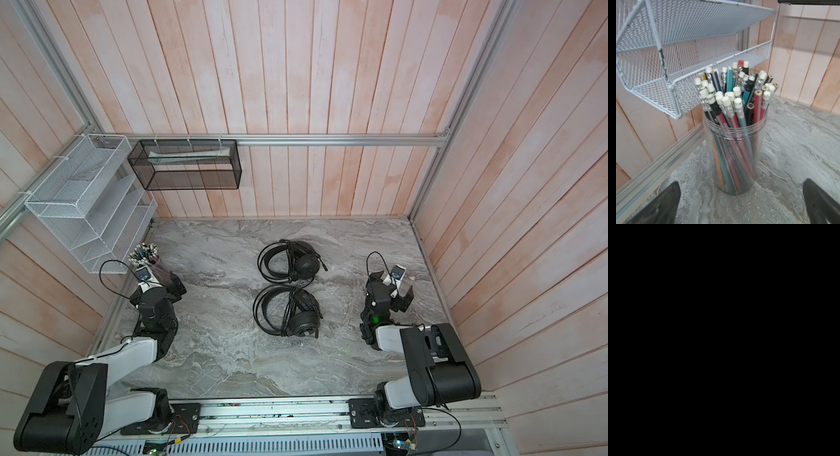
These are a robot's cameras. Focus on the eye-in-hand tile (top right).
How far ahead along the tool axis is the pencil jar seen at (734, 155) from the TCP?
I'd say 2.6 in.
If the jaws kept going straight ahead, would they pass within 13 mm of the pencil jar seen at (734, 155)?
No.
